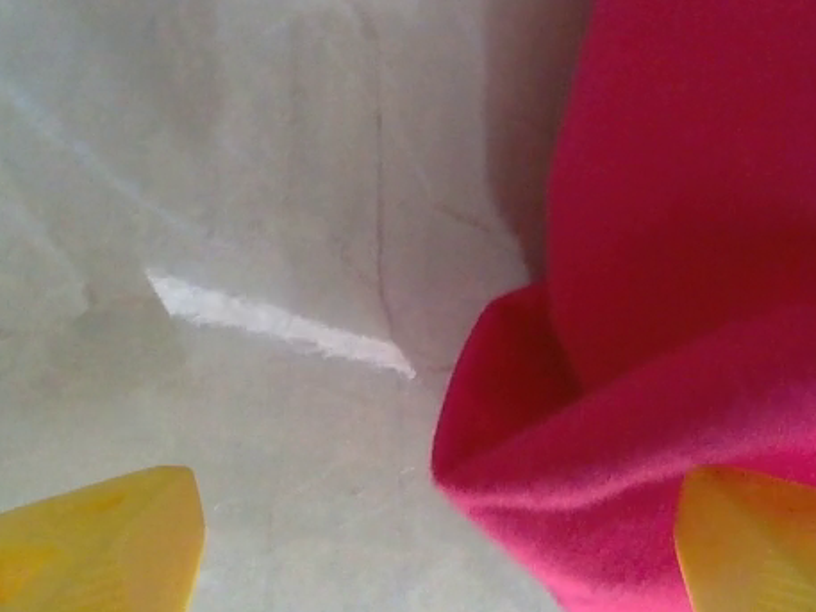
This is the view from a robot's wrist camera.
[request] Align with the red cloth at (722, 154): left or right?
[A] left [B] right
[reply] B
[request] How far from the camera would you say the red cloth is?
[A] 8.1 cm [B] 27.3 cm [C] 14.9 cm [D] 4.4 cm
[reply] A
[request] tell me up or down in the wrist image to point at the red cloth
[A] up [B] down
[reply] A
